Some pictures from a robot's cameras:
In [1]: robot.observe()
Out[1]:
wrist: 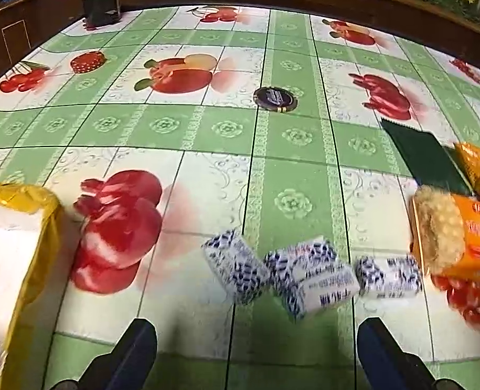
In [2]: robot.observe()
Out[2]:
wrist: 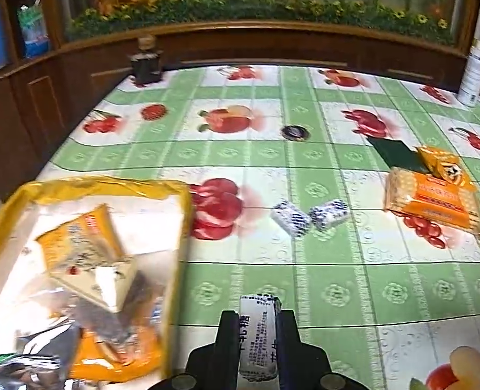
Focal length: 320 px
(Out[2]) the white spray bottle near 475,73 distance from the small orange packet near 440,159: 0.347 metres
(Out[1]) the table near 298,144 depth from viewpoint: 0.232 metres
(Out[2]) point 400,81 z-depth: 0.609 metres
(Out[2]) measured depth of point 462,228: 0.281 metres
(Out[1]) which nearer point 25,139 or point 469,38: point 25,139
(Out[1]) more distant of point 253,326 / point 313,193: point 313,193
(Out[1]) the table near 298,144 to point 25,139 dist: 0.225 metres
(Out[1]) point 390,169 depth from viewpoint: 0.221 metres
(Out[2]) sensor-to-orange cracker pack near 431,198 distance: 0.287 metres
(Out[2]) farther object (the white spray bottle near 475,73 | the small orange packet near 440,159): the white spray bottle
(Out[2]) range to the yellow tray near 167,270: 0.210 metres
